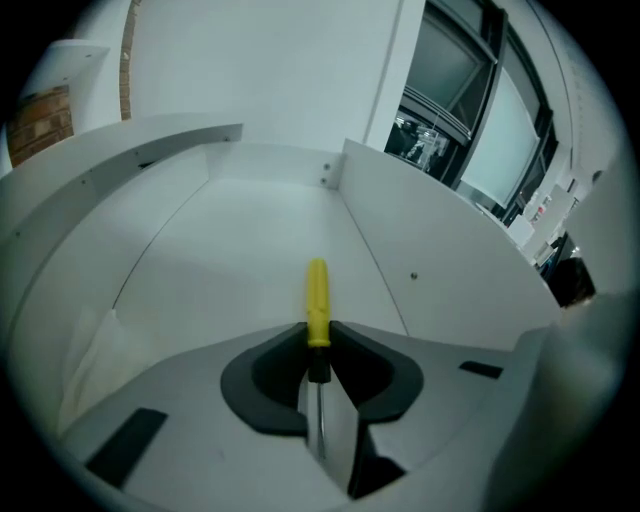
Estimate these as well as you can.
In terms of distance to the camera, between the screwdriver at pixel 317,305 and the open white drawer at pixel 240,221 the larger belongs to the open white drawer.
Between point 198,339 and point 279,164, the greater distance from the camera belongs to point 279,164.
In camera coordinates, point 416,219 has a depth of 12.3 cm.
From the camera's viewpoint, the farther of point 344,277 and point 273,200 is point 273,200.
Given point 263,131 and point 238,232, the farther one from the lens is point 263,131.
